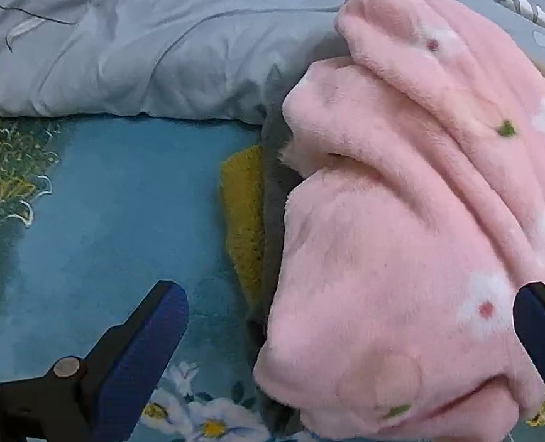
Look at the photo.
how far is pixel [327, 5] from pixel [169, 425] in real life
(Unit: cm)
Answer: Approx. 49.8 cm
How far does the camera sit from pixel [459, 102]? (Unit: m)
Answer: Approx. 0.172 m
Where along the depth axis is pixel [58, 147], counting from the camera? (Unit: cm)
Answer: Approx. 44.6 cm
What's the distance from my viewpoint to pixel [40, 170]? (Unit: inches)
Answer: Approx. 17.2 in
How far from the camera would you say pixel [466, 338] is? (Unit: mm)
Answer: Approx. 166 mm
